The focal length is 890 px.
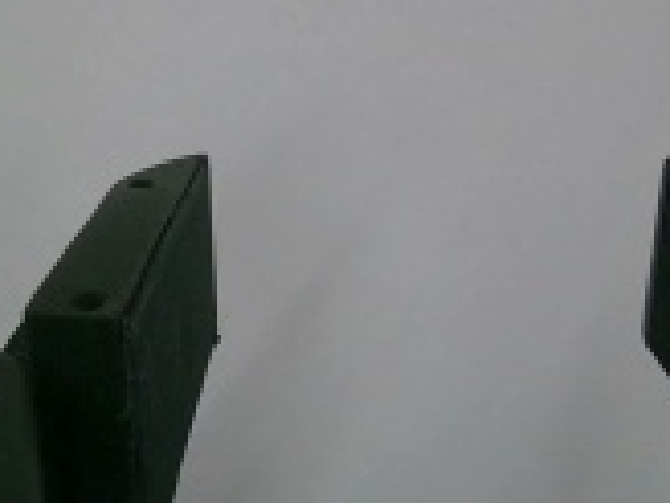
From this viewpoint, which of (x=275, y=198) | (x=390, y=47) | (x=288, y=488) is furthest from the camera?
(x=390, y=47)

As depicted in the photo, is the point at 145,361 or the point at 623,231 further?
the point at 623,231

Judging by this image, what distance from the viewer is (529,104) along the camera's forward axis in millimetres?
196

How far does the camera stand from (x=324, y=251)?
0.551 ft

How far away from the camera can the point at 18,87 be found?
0.543 ft

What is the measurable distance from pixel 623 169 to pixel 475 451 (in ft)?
0.246

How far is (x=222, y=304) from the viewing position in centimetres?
15.9

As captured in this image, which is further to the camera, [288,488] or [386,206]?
[386,206]

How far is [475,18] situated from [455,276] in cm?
6.6

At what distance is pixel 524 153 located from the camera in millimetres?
190

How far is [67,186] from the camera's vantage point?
0.160 m

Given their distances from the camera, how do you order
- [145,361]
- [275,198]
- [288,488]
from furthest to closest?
1. [275,198]
2. [288,488]
3. [145,361]

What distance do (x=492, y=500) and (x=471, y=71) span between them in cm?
9.2

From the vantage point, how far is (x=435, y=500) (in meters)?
0.154

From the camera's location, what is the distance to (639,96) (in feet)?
0.672

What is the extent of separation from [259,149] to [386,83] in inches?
1.32

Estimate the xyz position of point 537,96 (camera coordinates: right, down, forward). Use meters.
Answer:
(0.046, -0.035, 0.197)

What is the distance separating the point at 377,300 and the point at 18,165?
0.070 m

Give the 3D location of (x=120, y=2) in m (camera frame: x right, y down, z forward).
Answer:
(-0.044, -0.051, 0.179)

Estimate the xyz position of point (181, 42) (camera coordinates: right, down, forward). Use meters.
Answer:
(-0.031, -0.042, 0.178)

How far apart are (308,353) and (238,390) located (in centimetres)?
1.4

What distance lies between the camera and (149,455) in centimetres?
7.6

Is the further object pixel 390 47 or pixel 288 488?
pixel 390 47
